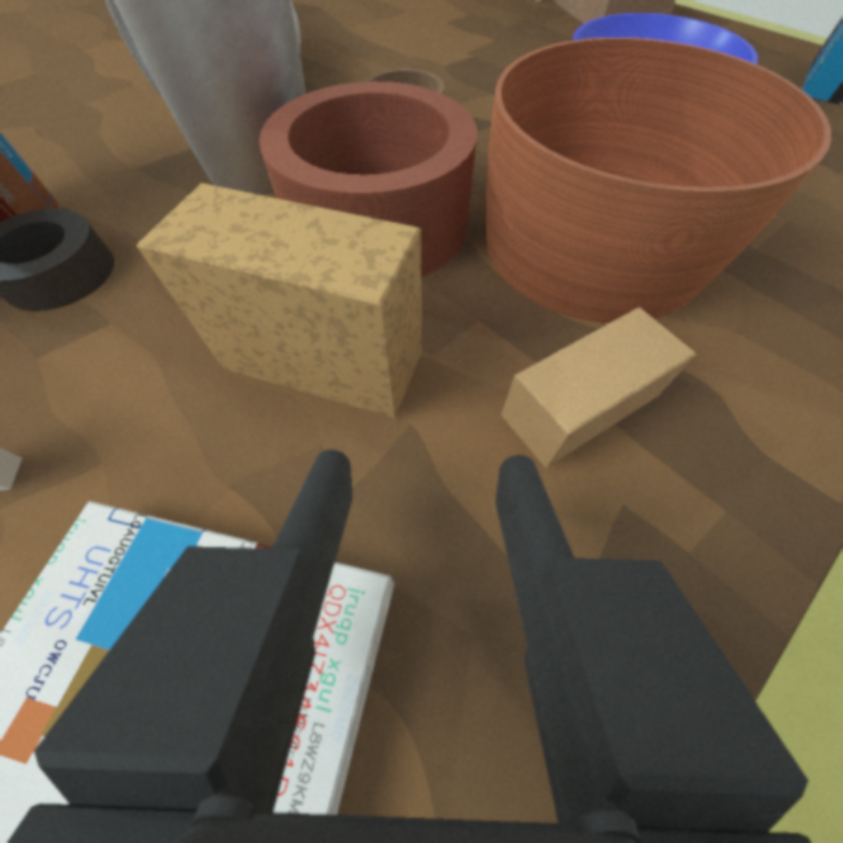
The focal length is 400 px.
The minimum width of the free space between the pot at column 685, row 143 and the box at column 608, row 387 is 1.5 cm.
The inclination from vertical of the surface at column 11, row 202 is 0 degrees.
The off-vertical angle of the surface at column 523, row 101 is 2 degrees.
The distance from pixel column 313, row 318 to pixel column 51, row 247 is 19.4 cm.
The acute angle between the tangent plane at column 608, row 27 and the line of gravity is 30 degrees.
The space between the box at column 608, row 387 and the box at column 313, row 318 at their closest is 4.2 cm.
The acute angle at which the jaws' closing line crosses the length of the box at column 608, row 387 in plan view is 34 degrees.
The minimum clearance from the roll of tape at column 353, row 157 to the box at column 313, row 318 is 3.3 cm.
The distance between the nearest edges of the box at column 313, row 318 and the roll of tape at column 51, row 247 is 8.9 cm.
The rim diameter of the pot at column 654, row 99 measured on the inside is 12.4 cm.
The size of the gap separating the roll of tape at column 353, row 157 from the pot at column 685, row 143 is 0.6 cm.
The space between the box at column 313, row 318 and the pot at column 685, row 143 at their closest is 5.8 cm.
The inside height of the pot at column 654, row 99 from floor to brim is 6.5 cm.
